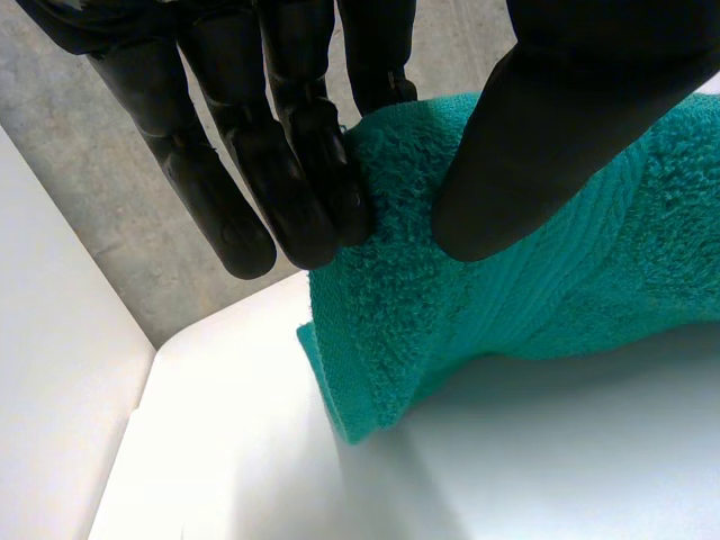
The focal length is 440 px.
Quick one: depth of the spot at (248, 323) (inches)? Return JSON. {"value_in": 21}
How far away does the spot at (511, 33) sit from the point where this was shot (inches)? Return JSON. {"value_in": 24}
Along the viewing direction, how far away is the spot at (612, 384) (inches)? Return JSON. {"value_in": 9}
Taking depth into account, what's the distance between the spot at (172, 246) and the spot at (92, 298) (inches)? Return JSON. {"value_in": 4}
Calculate the distance from the spot at (248, 323) to the spot at (647, 361). (Unit: inches) Return JSON. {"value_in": 16}
In terms of depth, which comes first from the camera: the spot at (647, 361) or the spot at (92, 298)? Return JSON. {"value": "spot at (647, 361)"}
